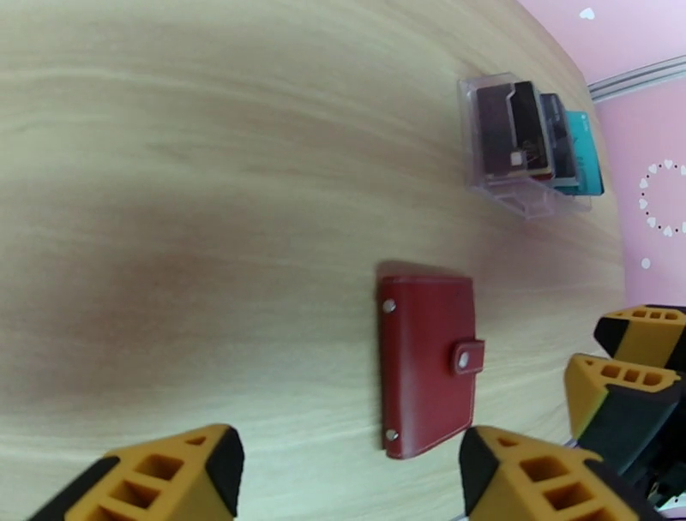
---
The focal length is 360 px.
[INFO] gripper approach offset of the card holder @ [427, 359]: 9.2 cm.
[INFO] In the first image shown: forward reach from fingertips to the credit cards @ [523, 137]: 20.2 cm.
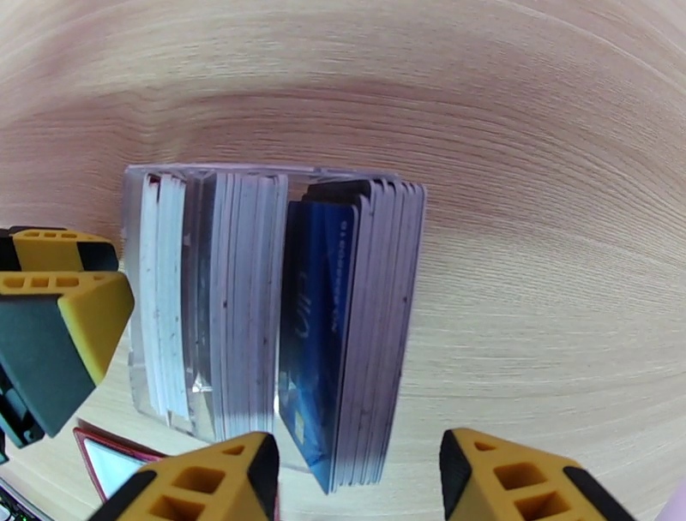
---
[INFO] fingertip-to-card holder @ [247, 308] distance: 5.0 cm.
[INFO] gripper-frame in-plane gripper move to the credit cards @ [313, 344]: Left: 1.4 cm, then up: 2.1 cm.
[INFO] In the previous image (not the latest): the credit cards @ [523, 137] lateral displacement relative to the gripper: Right: 13.8 cm.
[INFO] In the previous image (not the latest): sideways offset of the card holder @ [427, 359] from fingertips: Right: 4.5 cm.
